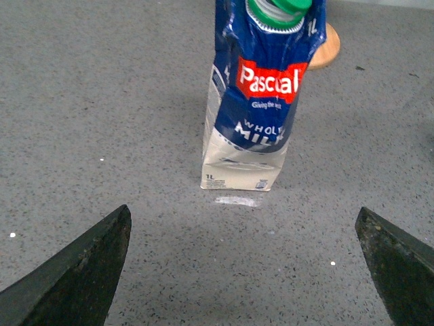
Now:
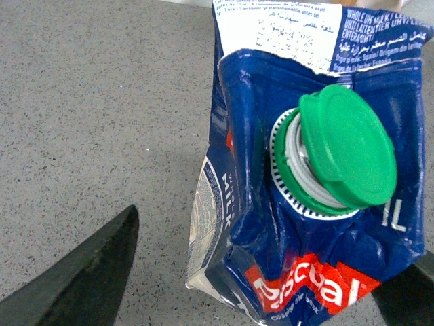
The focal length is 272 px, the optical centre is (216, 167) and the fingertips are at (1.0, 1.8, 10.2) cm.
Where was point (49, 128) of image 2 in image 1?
[87, 81]
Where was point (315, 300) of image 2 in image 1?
[279, 101]
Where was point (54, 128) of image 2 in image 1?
[91, 80]
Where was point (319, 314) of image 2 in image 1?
[282, 109]
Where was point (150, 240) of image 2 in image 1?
[171, 156]
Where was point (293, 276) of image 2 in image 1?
[264, 82]
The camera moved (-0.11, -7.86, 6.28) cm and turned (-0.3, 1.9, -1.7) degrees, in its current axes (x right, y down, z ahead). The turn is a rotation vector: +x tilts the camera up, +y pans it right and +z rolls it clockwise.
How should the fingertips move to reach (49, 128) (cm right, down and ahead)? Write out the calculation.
Match in image 1: (87, 81)
Lens distortion: small
Corrected for the turn = (87, 81) rotated by (0.3, -1.9, 1.7) degrees = (78, 74)
Shift in y = 74 - 128 = -54 px
Pixels from centre = 74 - 167 = -93 px
Depth = (focal length · move down - pixels from centre · move ahead) / shift = (272 · (-7.86) - (-93) · 6.28) / (-54) = (-2137.92 - (-584.04)) / (-54) = -1553.88 / (-54) = 28.8 cm
Right of the camera ≈ -17.9 cm
Down from the camera ≈ -4.1 cm
From the fingertips = (right, down, depth) - fingertips = (-17.9, -4.1, 28.8) - (1.0, 1.8, 10.2) = (-18.9, -5.9, 18.6) cm
Between the fingers? no
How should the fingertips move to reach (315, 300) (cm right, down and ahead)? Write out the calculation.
Match in image 1: (279, 101)
Lens distortion: small
Corrected for the turn = (279, 101) rotated by (0.3, -1.9, 1.7) degrees = (272, 102)
Shift in y = 102 - 300 = -198 px
Pixels from centre = 102 - 167 = -65 px
Depth = (focal length · move down - pixels from centre · move ahead) / shift = (272 · (-7.86) - (-65) · 6.28) / (-198) = (-2137.92 - (-408.2)) / (-198) = -1729.72 / (-198) = 8.7 cm
Right of the camera = (x - centre x) · depth / focal length = (315 - 216) · 8.7 / 272 = 3.2 cm
Down from the camera = (y - centre y) · depth / focal length = (300 - 167) · 8.7 / 272 = 4.3 cm
From the fingertips = (right, down, depth) - fingertips = (3.2, 4.3, 8.7) - (1.0, 1.8, 10.2) = (2.2, 2.5, -1.5) cm
Between the fingers? maybe
